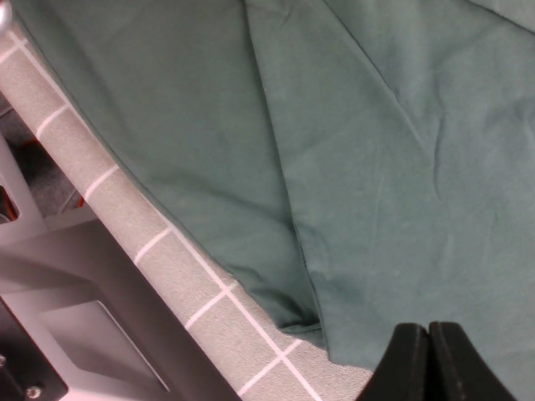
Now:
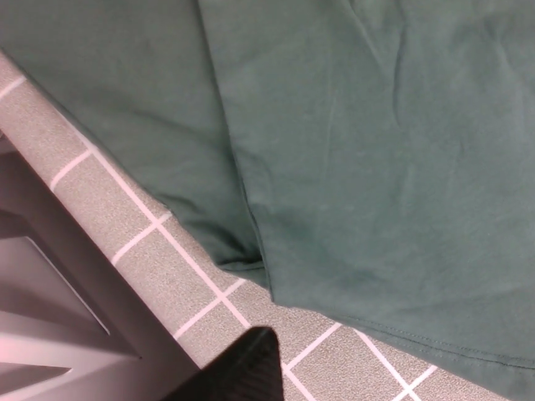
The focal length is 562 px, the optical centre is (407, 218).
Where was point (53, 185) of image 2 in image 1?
[137, 259]
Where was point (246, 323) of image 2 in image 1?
[302, 380]
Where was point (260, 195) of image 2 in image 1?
[318, 263]
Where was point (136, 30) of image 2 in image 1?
[212, 124]
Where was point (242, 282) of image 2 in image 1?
[299, 342]
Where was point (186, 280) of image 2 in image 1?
[251, 341]
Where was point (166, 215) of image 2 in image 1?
[234, 284]
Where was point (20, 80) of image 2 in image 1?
[113, 169]
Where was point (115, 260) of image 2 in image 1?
[189, 324]
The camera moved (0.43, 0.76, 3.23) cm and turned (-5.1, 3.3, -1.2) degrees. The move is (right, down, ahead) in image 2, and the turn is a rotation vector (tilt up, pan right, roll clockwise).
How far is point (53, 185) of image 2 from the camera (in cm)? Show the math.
Match in image 1: (137, 259)
Lens distortion: small
With the camera's turn undone = (137, 259) rotated by (5.1, -3.3, 1.2) degrees = (96, 203)
Shift in x = 96 - 53 = 43 px
Pixels from centre = 96 - 407 = -311 px
Depth = (focal length * move right - pixels from centre * move ahead) / shift = (562 * 0.43 - (-311) * 3.23) / 43 = (241.66 - (-1004.53)) / 43 = 1246.19 / 43 = 29.0 cm
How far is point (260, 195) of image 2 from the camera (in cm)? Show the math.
Match in image 1: (318, 263)
Lens distortion: small
With the camera's turn undone = (318, 263) rotated by (5.1, -3.3, 1.2) degrees = (284, 211)
Shift in x = 284 - 260 = 24 px
Pixels from centre = 284 - 407 = -123 px
Depth = (focal length * move right - pixels from centre * move ahead) / shift = (562 * 0.43 - (-123) * 3.23) / 24 = (241.66 - (-397.29)) / 24 = 638.95 / 24 = 26.6 cm
